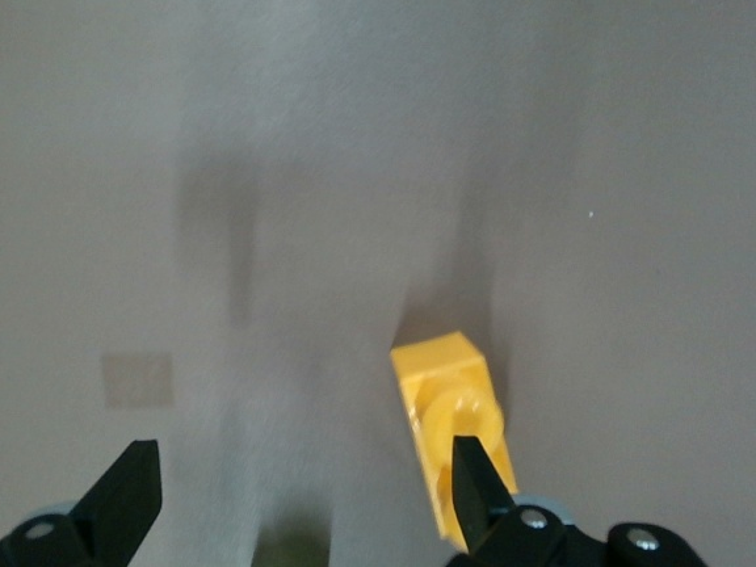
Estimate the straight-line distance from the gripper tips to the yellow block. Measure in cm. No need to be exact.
~5 centimetres
